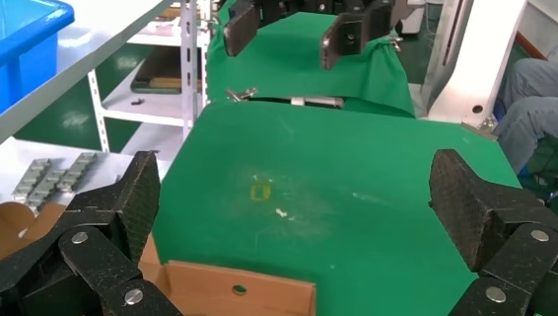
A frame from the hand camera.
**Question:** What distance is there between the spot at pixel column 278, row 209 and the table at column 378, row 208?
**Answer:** About 0.152m apart.

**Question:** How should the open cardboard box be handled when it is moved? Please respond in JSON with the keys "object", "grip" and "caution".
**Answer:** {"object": "open cardboard box", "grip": "hold a side wall gently but securely", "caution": "avoid squeezing hard enough to crush or tear the cardboard"}

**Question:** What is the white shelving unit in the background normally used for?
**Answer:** Storing items.

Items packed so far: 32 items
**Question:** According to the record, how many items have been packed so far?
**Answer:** 32 items.

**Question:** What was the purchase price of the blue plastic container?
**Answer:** The photo cannot show its price.

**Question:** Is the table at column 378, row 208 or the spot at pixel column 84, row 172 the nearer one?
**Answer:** The table at column 378, row 208 is the nearer one.

